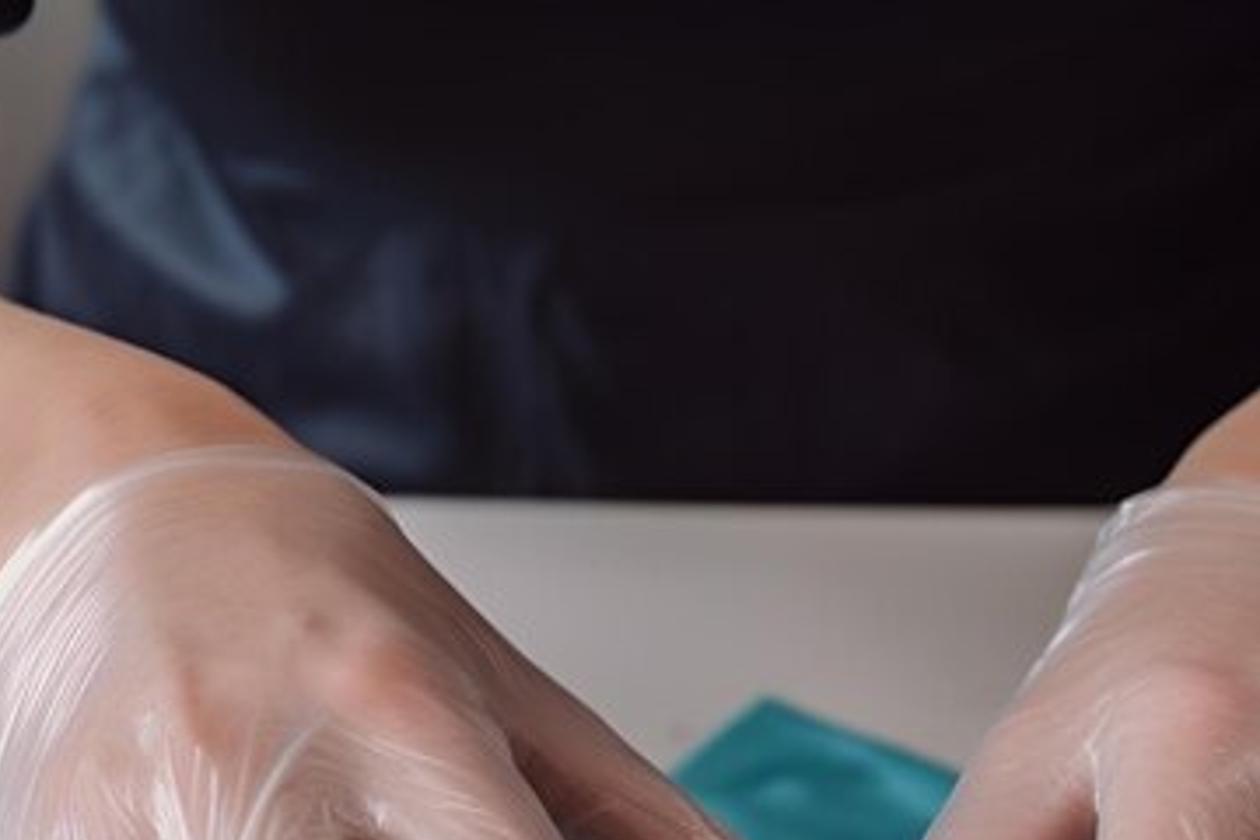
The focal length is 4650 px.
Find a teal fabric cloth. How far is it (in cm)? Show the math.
Pixel: (817, 796)
Endpoints: (694, 750), (922, 838)
Size in the image = √((922 − 694)² + (838 − 750)²) = 244 px
True size ≈ 4.8 cm
Depth = focal length × true size ÷ size in the image = 4650 × 4.8 ÷ 244 = 91.5 cm
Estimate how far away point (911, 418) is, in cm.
105.1
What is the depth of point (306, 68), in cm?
100.6
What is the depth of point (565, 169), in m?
1.002
